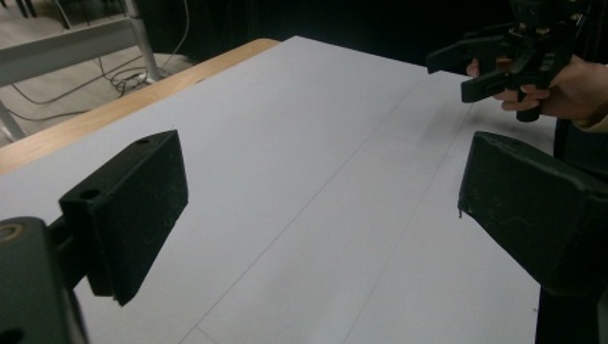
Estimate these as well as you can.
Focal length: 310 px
For the log: distance between the spot at pixel (x=42, y=80) and the spot at pixel (x=518, y=152)?
a) 138.4 cm b) 72.1 cm c) 265.9 cm
Answer: c
For the log: distance between the spot at pixel (x=158, y=283) and the spot at pixel (x=524, y=317)?
a) 27.6 cm b) 14.0 cm
Answer: a
For the log: distance between the spot at pixel (x=179, y=232) and the spot at pixel (x=397, y=211)?
a) 29.9 cm b) 20.5 cm c) 43.6 cm d) 14.1 cm
Answer: b
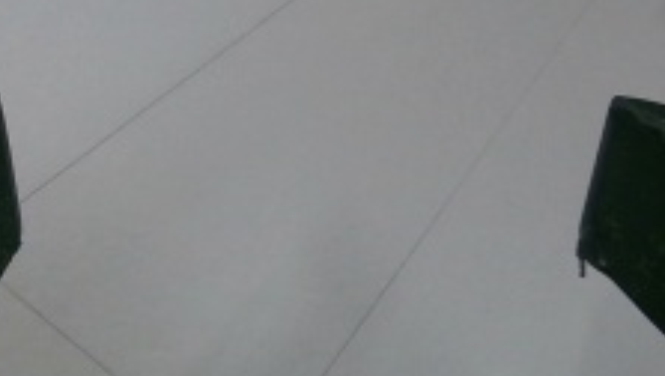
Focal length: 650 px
For the log: distance between the spot at pixel (x=401, y=243) and the spot at pixel (x=517, y=338)?
a) 1.9 cm b) 3.7 cm
Answer: b
For the log: distance between the spot at pixel (x=469, y=123) and the spot at pixel (x=538, y=276)?
a) 2.9 cm b) 5.8 cm c) 11.5 cm d) 1.5 cm
Answer: b
For the log: distance between the spot at pixel (x=481, y=332) and the spot at pixel (x=475, y=362)?
Answer: 0.9 cm.
